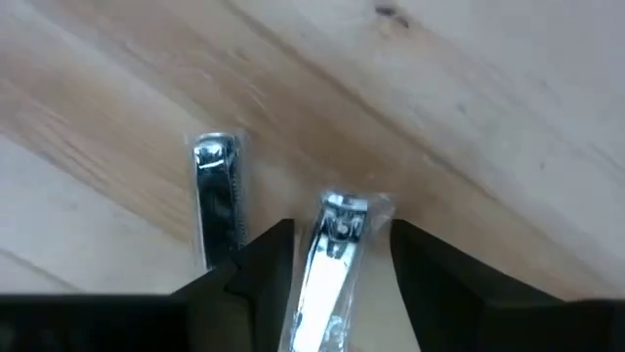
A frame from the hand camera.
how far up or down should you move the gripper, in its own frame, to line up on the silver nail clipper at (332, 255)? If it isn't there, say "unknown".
down 7 mm
